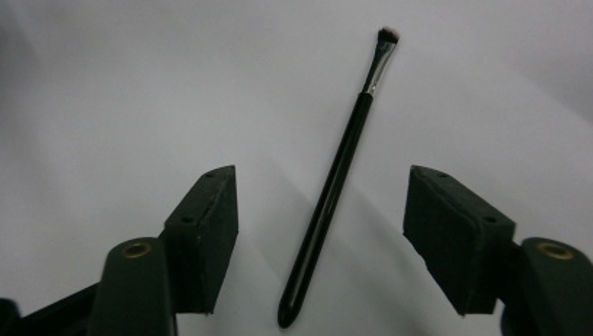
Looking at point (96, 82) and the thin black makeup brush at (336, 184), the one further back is point (96, 82).
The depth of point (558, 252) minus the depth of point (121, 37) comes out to -11 centimetres.
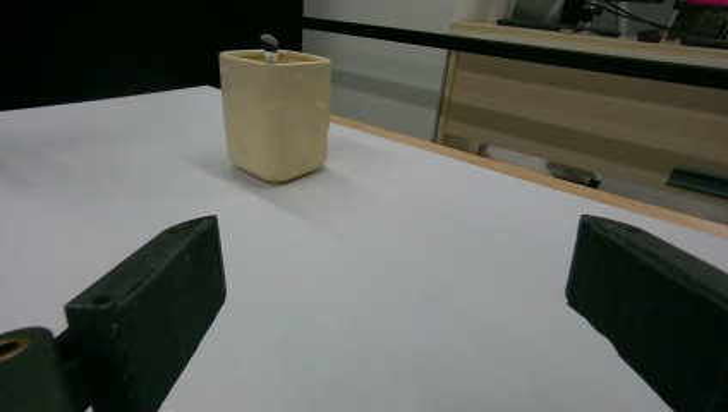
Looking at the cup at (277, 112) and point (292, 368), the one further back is the cup at (277, 112).
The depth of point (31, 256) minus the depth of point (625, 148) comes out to -99 centimetres.
